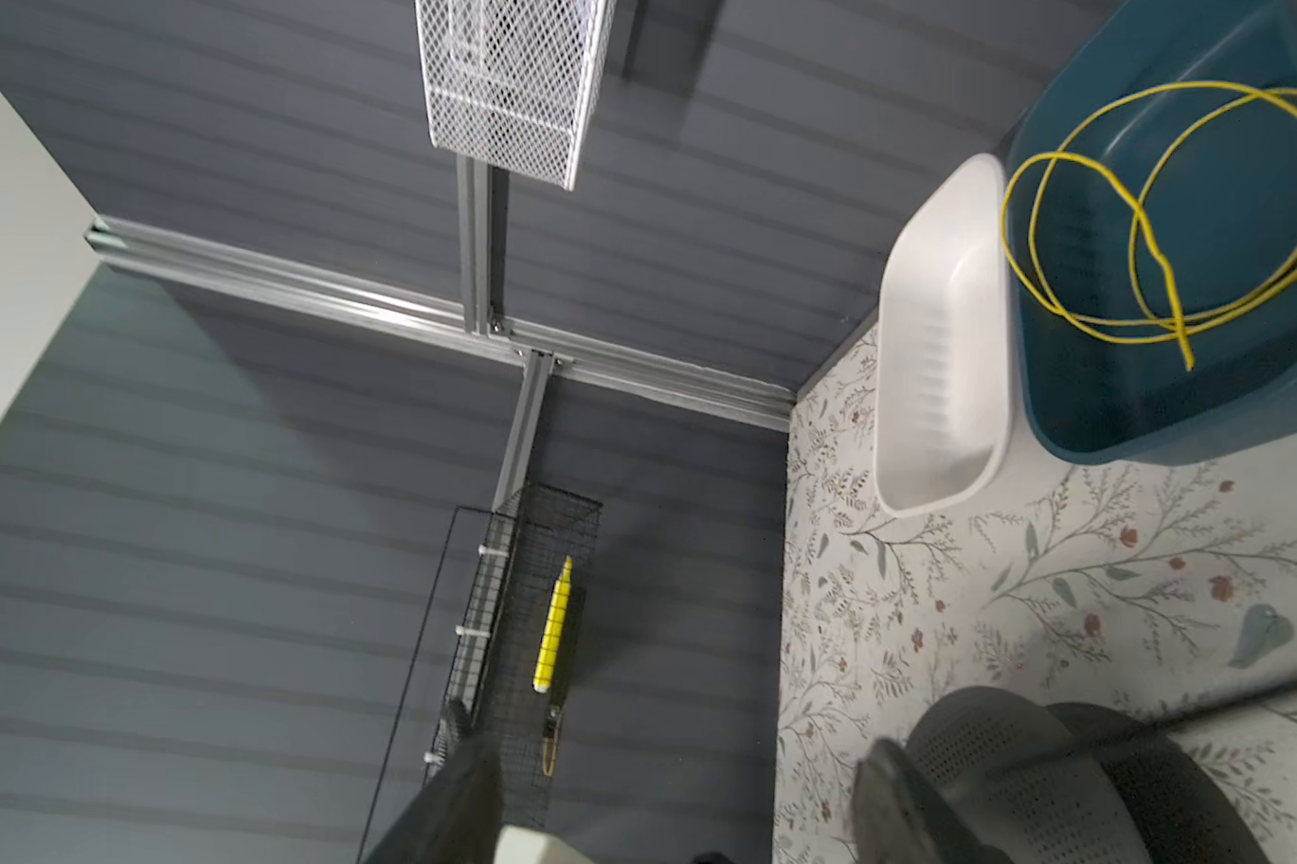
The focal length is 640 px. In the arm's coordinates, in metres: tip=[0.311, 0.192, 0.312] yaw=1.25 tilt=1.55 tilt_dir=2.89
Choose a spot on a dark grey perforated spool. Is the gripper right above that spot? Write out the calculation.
Dark grey perforated spool: pixel (1056, 821)
Where the gripper would land: right of the image
Error right in the image ~ -0.151 m
Error up in the image ~ 0.105 m
Image right, in the arm's axes = (cos(yaw), sin(yaw)) = (cos(1.25), sin(1.25)) = (0.315, 0.949)
Image up, in the arm's axes = (-sin(yaw), cos(yaw)) = (-0.949, 0.315)
Move = error right * image right + error up * image up = -0.151 * (0.315, 0.949) + 0.105 * (-0.949, 0.315) = (-0.147, -0.110) m
New position = tip + move = (0.311, 0.192) + (-0.147, -0.110) = (0.164, 0.082) m
Distance to move = sqrt((-0.147)**2 + (-0.110)**2) = 0.184 m
Lined up (within 0.02 m)? 0.184 >= 0.02, so no
